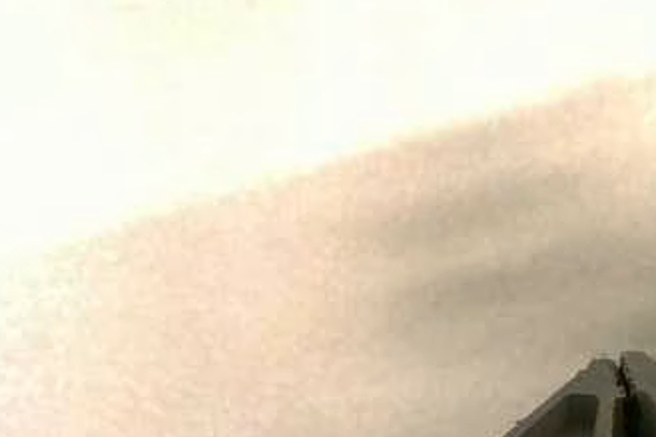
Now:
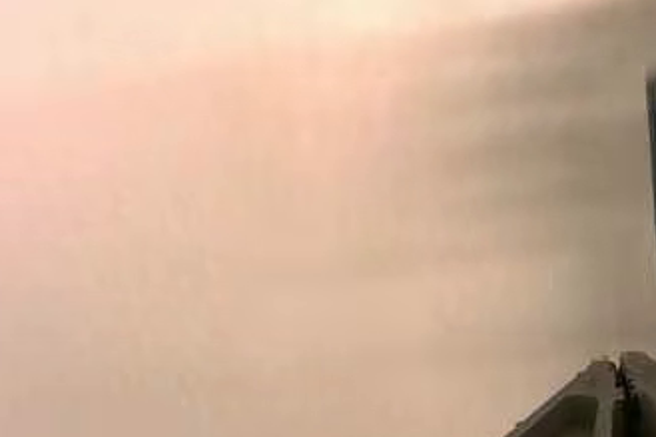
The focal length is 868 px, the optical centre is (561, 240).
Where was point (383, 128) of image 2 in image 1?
out of view
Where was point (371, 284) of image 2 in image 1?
out of view
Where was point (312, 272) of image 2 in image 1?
out of view
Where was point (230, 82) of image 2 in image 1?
out of view
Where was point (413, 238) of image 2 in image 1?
out of view
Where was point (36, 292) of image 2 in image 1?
out of view
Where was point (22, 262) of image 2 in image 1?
out of view
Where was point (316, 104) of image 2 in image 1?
out of view
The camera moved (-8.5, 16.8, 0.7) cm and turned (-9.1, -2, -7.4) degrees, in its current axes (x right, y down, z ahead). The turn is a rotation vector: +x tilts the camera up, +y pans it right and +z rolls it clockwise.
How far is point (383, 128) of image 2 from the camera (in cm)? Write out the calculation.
In image 1: out of view, so can't triangulate
Estimated depth ≈ 27.6 cm
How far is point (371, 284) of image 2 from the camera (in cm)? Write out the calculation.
In image 1: out of view, so can't triangulate
Estimated depth ≈ 29.5 cm
